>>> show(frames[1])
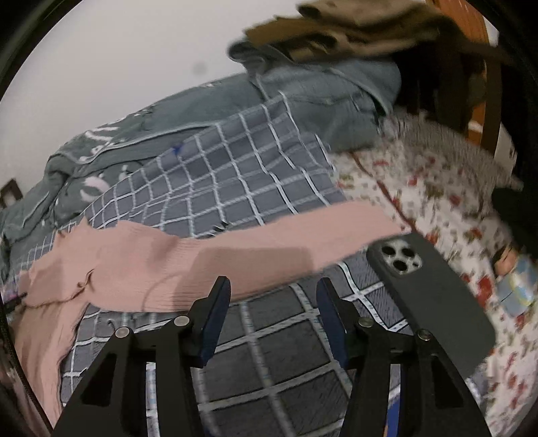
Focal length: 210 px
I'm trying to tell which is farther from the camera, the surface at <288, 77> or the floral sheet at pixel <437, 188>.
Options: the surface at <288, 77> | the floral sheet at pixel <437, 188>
the surface at <288, 77>

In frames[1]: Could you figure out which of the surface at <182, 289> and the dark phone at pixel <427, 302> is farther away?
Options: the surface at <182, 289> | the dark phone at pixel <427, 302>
the surface at <182, 289>

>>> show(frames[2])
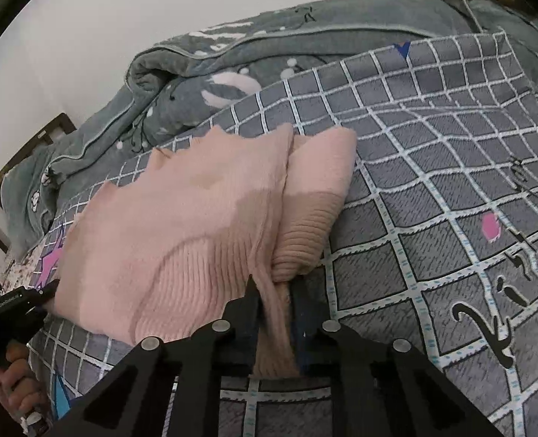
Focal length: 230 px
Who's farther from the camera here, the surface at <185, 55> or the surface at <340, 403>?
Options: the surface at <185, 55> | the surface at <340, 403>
the surface at <185, 55>

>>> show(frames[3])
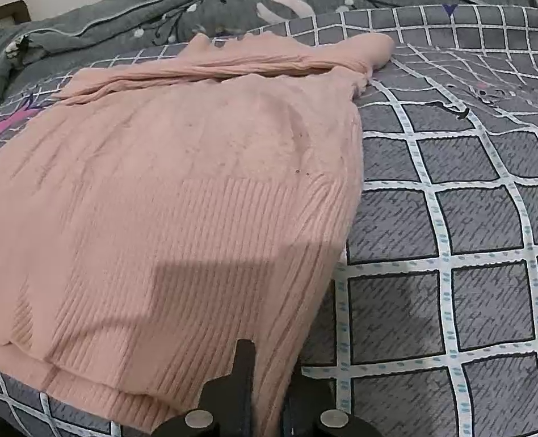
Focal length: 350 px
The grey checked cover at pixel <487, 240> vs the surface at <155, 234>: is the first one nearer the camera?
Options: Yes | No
Yes

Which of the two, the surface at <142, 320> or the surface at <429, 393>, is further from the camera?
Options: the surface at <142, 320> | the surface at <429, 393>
the surface at <142, 320>

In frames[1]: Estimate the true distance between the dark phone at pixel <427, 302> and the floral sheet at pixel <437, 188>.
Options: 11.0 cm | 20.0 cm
20.0 cm

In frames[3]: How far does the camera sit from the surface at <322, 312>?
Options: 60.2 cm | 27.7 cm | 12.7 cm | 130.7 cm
12.7 cm

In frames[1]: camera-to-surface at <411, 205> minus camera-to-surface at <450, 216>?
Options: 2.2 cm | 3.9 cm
3.9 cm

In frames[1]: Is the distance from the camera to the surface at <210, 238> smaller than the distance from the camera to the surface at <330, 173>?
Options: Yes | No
Yes

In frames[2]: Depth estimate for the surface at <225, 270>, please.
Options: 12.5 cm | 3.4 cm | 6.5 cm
12.5 cm

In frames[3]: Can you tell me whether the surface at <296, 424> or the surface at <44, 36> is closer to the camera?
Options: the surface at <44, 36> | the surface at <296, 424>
the surface at <296, 424>

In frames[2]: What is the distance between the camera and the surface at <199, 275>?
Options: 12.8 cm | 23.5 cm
12.8 cm

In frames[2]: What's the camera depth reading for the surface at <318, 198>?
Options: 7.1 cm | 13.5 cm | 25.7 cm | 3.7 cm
13.5 cm

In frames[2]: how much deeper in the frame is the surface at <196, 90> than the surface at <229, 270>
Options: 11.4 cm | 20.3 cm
20.3 cm

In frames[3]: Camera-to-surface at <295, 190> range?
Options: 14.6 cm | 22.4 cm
14.6 cm

